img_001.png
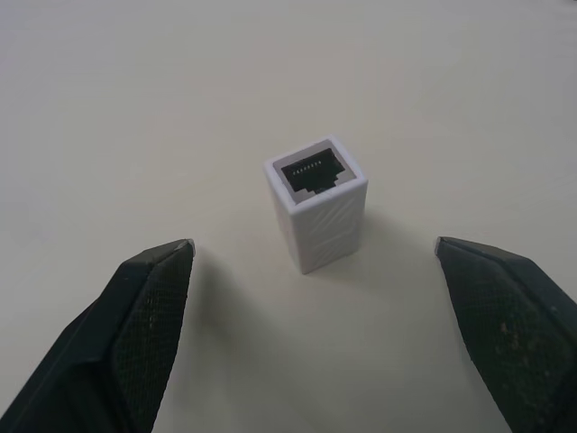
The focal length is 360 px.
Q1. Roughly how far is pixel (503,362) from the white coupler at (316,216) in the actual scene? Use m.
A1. Approx. 0.049 m

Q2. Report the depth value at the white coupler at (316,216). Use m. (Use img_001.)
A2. Approx. 0.086 m

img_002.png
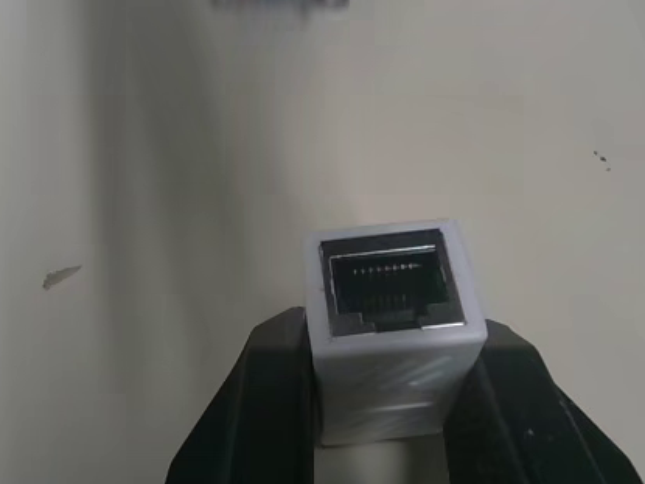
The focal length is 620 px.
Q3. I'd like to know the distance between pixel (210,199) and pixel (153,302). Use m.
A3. Approx. 0.023 m

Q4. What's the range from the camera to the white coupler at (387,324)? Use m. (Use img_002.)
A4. Approx. 0.074 m

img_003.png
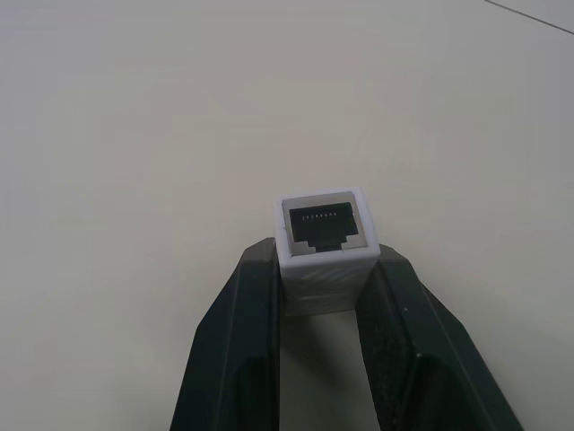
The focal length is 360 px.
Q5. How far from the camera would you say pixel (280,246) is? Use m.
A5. Approx. 0.076 m

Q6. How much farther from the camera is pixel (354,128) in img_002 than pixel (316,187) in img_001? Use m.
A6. 0.038 m

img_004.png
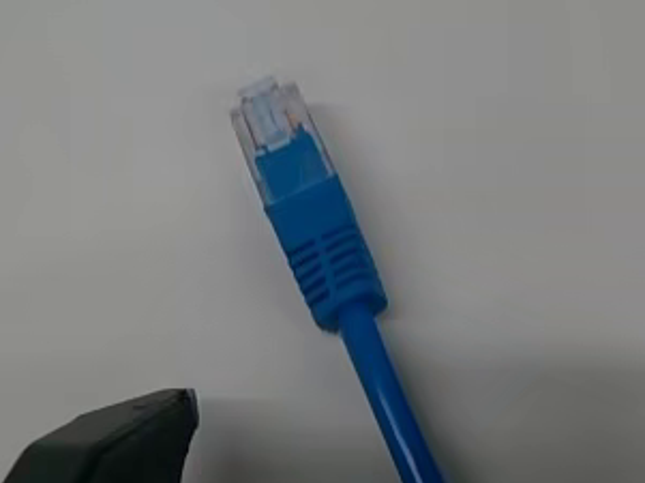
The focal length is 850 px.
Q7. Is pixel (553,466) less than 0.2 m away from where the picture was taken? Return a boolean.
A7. True

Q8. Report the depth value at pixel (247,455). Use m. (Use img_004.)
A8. Approx. 0.108 m

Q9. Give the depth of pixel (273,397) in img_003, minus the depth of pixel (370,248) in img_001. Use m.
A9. -0.045 m

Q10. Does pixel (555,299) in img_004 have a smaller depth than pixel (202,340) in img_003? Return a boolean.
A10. False

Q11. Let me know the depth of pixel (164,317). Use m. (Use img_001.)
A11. Approx. 0.077 m

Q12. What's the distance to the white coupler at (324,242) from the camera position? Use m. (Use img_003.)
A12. Approx. 0.076 m

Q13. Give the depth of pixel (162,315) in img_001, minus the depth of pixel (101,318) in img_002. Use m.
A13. -0.029 m

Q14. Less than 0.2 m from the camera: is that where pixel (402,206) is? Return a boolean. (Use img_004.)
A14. True

